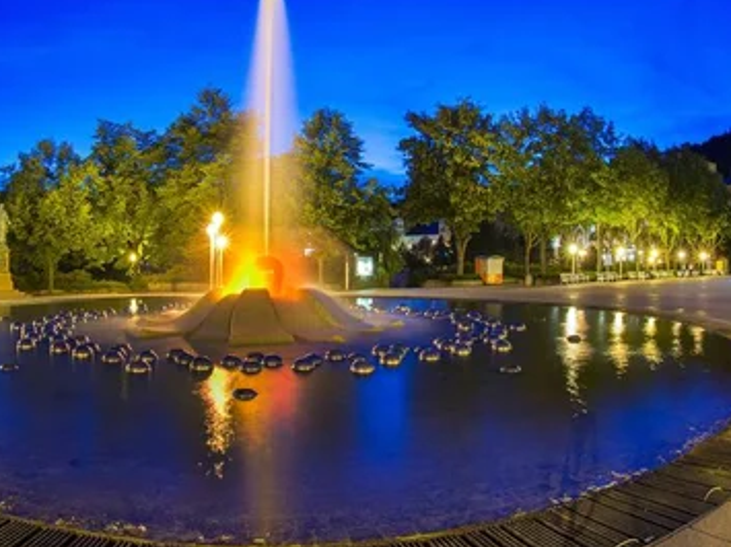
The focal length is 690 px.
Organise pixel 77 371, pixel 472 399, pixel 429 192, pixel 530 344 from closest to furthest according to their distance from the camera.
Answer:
pixel 472 399 → pixel 77 371 → pixel 530 344 → pixel 429 192

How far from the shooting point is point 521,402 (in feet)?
35.4

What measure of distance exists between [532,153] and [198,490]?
161ft

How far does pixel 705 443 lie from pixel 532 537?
366 centimetres

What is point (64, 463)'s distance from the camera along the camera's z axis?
713 cm

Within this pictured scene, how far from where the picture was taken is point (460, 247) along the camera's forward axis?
52397 millimetres

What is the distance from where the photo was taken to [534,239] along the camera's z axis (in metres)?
57.8

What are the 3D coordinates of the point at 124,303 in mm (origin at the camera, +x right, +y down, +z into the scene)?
(-11994, 1484, 33160)

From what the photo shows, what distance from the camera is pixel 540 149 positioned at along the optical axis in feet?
173

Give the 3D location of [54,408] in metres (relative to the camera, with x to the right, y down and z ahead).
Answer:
(-4.62, 2.01, 9.78)

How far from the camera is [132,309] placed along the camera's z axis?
2851 centimetres

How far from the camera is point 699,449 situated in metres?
7.88

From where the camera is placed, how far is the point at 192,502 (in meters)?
6.11

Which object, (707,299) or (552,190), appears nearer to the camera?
(707,299)

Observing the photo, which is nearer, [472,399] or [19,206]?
[472,399]

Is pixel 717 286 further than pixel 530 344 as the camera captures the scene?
Yes

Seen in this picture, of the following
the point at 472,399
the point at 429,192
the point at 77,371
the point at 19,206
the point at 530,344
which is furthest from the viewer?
the point at 429,192

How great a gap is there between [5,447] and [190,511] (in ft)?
10.6

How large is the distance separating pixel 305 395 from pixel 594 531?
5.97 meters

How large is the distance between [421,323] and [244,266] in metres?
5.93

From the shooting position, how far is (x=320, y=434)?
8.54 meters

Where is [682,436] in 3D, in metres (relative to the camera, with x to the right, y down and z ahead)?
(3.80, 1.98, 8.80)

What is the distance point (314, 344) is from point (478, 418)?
25.4ft
